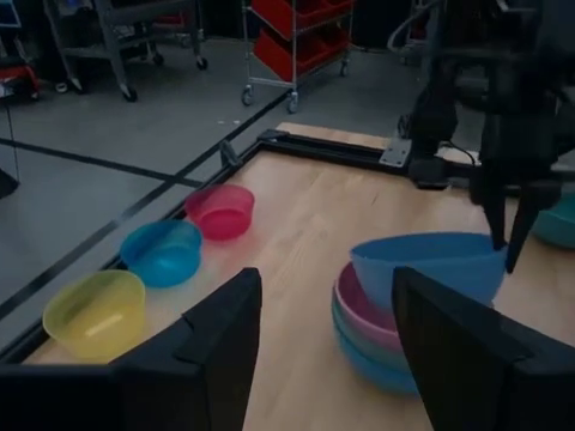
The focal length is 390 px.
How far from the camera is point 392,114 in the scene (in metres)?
3.153

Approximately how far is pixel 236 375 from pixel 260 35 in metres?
3.442

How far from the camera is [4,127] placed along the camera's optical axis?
3.056 m

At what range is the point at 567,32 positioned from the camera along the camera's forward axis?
271mm

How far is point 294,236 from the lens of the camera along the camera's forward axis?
661 millimetres

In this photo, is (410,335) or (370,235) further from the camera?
(370,235)

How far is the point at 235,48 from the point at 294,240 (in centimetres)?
498.1

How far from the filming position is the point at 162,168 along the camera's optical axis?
2470 millimetres

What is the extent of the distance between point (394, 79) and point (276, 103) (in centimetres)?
136.7

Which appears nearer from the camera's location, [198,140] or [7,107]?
[198,140]

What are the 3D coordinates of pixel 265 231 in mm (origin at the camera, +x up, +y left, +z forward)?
(-28, 38, 672)

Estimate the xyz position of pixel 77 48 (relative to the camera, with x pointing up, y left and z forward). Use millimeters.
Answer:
(1513, 1903, 3523)

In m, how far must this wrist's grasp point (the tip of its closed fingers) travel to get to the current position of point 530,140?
0.299

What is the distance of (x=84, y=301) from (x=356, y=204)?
1.571 ft

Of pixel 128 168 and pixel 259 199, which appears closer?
pixel 259 199

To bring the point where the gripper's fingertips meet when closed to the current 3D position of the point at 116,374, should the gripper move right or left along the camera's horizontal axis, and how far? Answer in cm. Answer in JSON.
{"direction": "left", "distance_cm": 2.7}

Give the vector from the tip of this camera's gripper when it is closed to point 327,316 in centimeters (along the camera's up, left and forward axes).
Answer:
(-11.4, -4.2, 40.5)

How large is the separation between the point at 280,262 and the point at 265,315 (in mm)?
108

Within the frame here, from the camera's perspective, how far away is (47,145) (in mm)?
2763

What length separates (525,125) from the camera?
0.323m

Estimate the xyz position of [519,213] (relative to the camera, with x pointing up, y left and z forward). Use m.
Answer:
(0.002, -0.203, 0.335)

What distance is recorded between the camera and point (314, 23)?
3.213 m

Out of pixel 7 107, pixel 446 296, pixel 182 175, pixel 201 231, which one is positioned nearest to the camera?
pixel 446 296

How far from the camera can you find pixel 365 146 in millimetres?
898

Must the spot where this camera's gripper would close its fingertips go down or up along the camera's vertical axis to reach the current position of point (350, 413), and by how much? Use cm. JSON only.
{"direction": "down", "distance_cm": 18.9}

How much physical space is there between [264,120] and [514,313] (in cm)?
277.5

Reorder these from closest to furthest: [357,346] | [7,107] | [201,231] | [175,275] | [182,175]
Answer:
[357,346]
[175,275]
[201,231]
[182,175]
[7,107]
